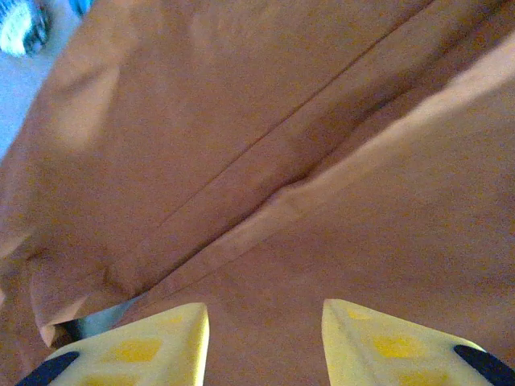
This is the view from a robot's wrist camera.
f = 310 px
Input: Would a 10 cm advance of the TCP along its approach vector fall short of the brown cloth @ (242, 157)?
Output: yes
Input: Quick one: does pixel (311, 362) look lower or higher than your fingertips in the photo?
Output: Pixel (311, 362) is lower in the photo.
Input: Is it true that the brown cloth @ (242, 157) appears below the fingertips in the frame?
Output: No.
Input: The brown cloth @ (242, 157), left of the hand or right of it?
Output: That's left.
